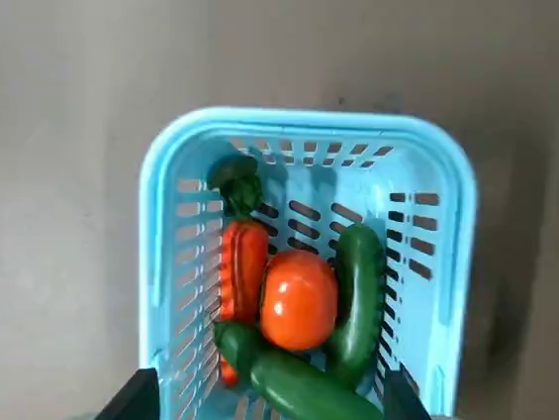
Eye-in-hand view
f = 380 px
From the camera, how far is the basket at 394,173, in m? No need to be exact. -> 0.30 m.
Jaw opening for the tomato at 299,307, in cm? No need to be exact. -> 6 cm.
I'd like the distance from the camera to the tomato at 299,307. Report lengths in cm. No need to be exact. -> 31 cm.
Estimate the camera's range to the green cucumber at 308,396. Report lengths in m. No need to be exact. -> 0.32 m.
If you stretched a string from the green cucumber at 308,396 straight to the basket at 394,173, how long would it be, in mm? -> 195 mm.
